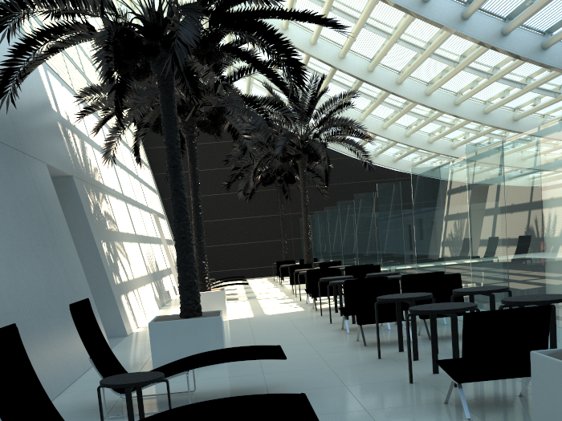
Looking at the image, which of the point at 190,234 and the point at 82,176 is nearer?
the point at 190,234

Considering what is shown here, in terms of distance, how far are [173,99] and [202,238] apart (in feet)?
19.9

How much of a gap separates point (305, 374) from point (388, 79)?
15.9m

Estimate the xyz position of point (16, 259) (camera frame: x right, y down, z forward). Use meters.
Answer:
(-3.15, 0.57, 8.28)

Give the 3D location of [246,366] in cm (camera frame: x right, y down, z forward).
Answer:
(-45, 202, 897)

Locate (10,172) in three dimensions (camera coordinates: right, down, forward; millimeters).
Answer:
(-3585, -492, 9381)

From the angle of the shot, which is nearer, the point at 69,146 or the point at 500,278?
the point at 500,278

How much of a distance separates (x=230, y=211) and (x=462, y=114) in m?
14.7

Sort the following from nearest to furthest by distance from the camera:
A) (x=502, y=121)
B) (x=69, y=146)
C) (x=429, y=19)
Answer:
(x=69, y=146)
(x=429, y=19)
(x=502, y=121)

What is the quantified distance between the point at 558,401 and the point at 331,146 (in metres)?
30.5

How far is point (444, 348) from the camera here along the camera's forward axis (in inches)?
358

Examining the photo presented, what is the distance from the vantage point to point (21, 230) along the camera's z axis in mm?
8918

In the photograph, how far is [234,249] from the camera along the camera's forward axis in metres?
34.6

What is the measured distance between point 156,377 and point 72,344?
4033mm

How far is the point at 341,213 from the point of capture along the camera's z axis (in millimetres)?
21033

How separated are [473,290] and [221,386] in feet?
10.9

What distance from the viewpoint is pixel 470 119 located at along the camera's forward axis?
22681 mm

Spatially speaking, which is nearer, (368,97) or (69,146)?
(69,146)

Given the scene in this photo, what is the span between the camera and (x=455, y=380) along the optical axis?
19.0 ft

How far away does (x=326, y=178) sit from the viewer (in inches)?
990

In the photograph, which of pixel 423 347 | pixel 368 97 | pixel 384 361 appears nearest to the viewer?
pixel 384 361

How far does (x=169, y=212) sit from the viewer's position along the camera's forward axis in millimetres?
34452

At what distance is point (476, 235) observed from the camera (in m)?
9.67
